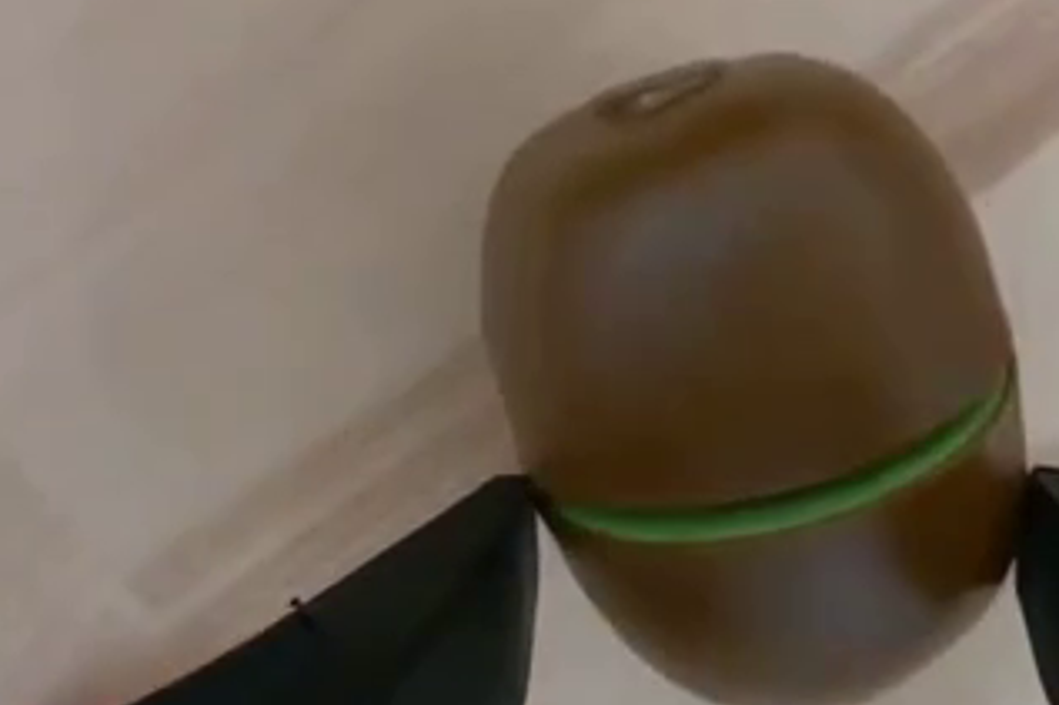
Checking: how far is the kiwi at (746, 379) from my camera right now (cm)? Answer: Looks like 9.3 cm.
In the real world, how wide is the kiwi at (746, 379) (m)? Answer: roughly 0.049 m
